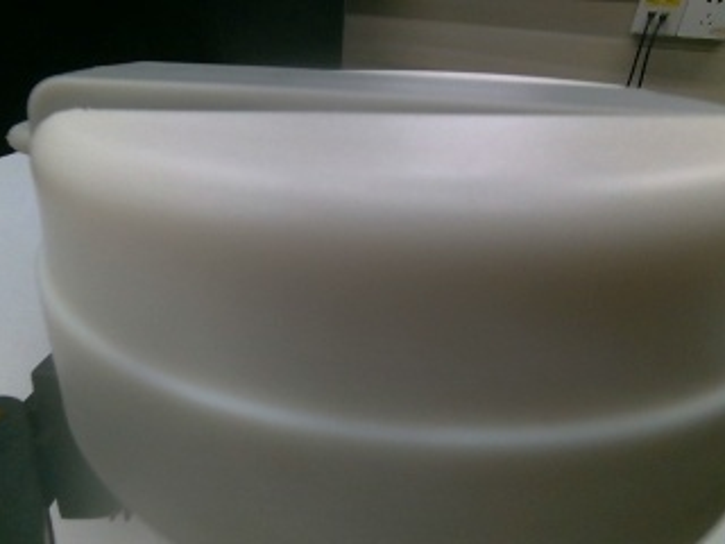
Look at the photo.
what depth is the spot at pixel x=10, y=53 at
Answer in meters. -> 0.684
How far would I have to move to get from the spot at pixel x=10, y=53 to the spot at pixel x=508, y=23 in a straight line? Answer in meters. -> 1.091
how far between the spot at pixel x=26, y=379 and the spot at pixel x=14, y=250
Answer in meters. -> 0.113
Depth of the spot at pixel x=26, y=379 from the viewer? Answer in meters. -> 0.183
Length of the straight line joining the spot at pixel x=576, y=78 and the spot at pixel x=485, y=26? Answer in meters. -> 0.259
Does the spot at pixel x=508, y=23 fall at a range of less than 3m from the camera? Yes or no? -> yes
